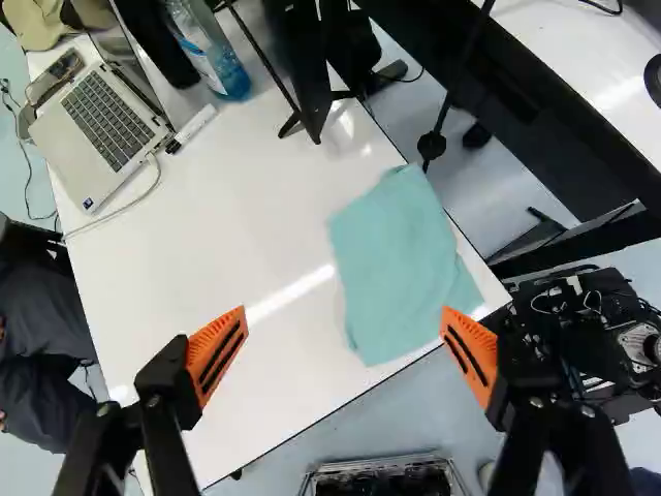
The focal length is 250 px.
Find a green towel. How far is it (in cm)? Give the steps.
Location: (403, 271)
Opposite edges: (361, 197), (426, 343)
Span in the image = √((426 - 361)² + (343 - 197)²) = 160 px
True span ≈ 22.2 cm
Depth = focal length × true span / span in the image = 250 × 22.2 / 160 = 34.7 cm
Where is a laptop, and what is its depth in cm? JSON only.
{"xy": [99, 128], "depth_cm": 47.1}
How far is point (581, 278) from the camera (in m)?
0.848
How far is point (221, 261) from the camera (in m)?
0.394
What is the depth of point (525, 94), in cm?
29.5
